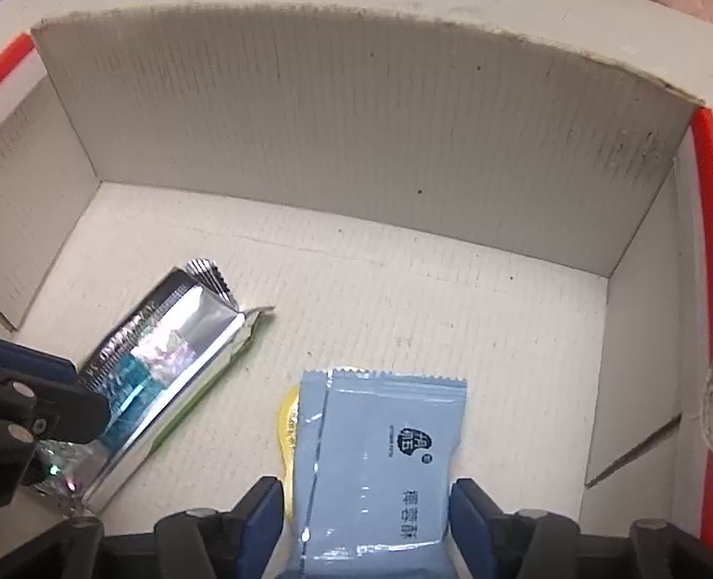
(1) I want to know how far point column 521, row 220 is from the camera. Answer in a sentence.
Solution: It's roughly 9 inches from the lens.
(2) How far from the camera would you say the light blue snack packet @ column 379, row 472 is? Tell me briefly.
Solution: Somewhere near 7 inches.
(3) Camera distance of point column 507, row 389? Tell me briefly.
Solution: 8 inches.
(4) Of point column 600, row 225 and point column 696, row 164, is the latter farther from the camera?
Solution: No
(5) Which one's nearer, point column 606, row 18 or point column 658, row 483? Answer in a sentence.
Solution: That would be point column 658, row 483.
